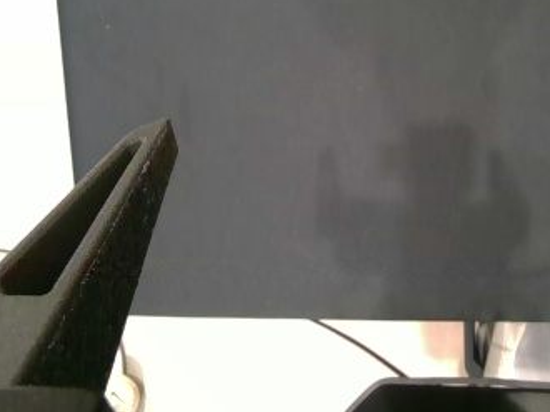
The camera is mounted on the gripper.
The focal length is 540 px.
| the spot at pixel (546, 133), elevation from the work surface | 0 cm |
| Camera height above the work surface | 35 cm |
